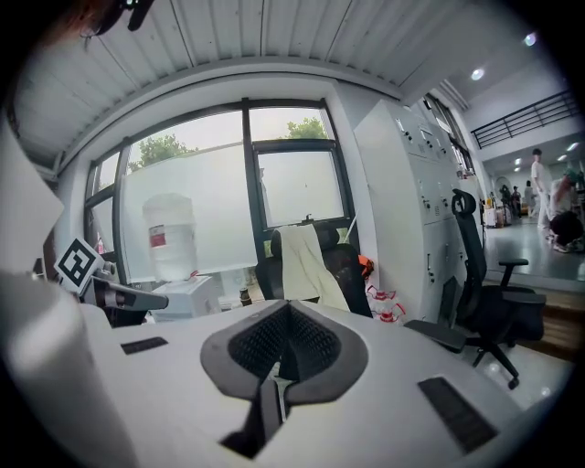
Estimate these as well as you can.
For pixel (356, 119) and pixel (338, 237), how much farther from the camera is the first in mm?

~379 mm

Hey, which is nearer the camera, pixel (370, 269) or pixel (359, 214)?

pixel (370, 269)

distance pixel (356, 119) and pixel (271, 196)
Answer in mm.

~1167 mm

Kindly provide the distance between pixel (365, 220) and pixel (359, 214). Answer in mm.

~96 mm

